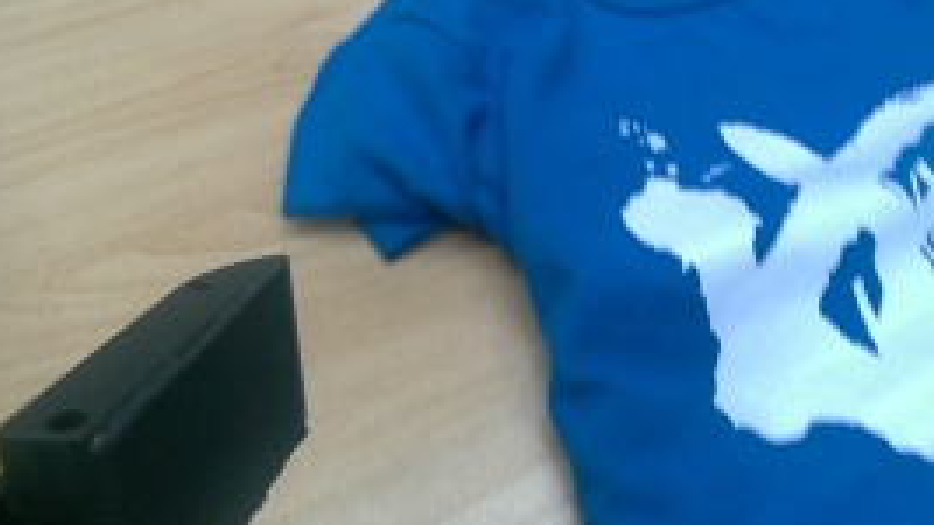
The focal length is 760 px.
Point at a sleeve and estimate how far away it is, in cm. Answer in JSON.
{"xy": [393, 145], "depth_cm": 19.6}
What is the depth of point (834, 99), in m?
0.237
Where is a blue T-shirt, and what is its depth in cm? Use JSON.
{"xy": [851, 68], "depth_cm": 24.8}
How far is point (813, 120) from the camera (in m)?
0.230
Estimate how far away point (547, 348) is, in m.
0.172
